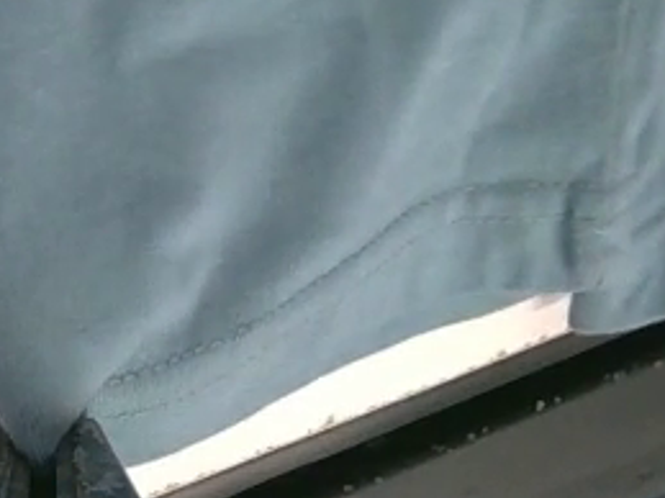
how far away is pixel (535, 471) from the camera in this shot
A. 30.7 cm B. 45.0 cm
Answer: A. 30.7 cm
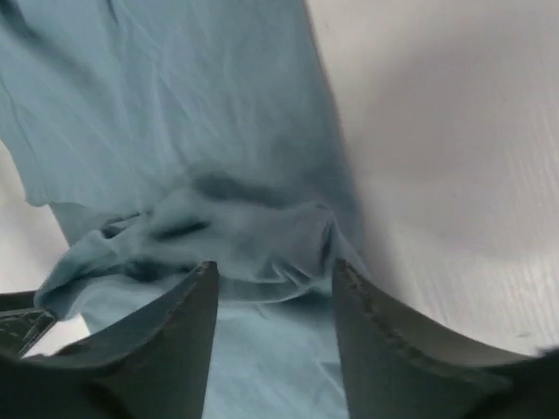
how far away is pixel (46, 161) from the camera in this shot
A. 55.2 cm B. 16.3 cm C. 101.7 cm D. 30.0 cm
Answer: D. 30.0 cm
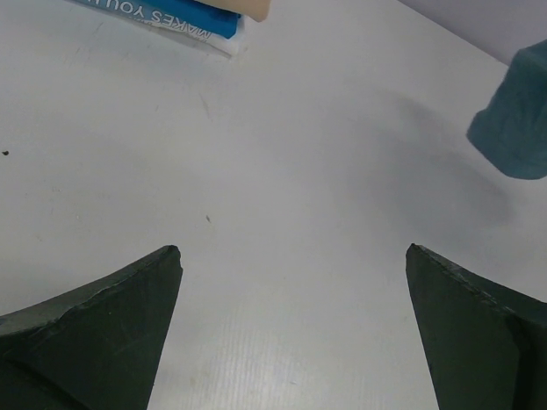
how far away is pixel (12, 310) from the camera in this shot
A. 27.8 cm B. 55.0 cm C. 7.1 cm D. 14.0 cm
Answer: A. 27.8 cm
